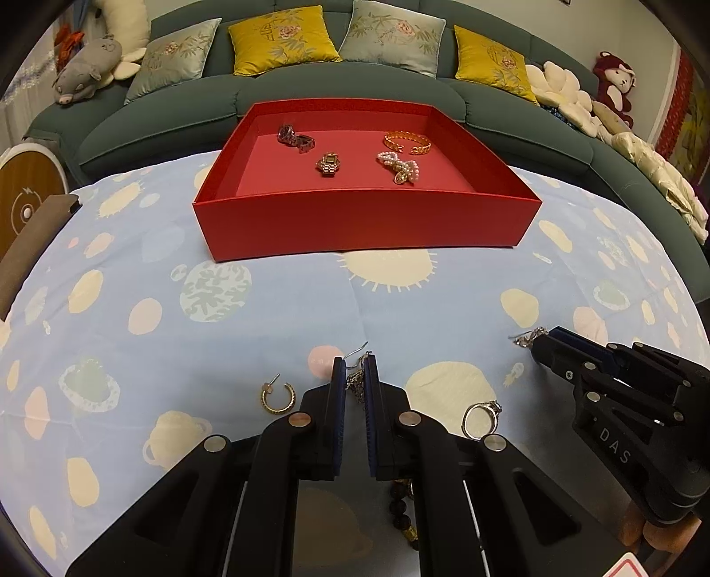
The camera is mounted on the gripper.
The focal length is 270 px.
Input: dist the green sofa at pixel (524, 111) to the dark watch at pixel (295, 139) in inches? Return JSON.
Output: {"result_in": 37.4}
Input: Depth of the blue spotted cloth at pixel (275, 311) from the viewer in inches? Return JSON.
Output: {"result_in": 6.0}
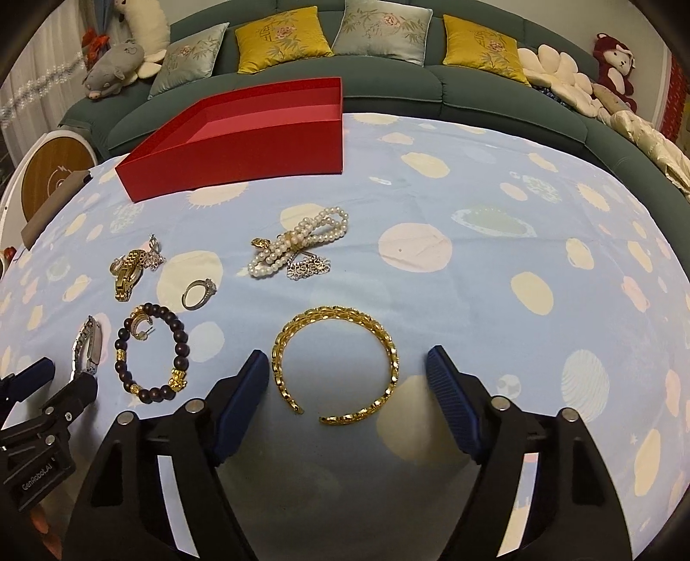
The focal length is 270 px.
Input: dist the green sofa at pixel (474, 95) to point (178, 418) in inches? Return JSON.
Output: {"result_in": 38.8}
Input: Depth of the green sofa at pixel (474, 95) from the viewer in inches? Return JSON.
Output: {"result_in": 25.0}
